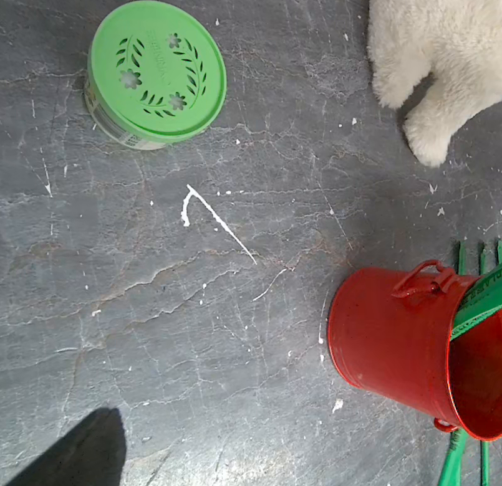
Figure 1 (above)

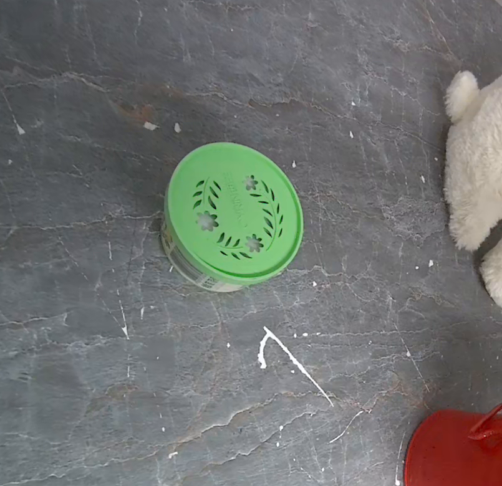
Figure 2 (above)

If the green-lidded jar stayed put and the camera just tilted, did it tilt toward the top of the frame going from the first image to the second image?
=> Yes.
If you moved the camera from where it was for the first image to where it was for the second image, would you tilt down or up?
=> Up.
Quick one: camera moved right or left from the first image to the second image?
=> Left.
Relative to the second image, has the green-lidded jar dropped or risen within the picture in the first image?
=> Risen.
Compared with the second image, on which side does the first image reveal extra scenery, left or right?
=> Right.
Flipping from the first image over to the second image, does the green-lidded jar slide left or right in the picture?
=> Right.
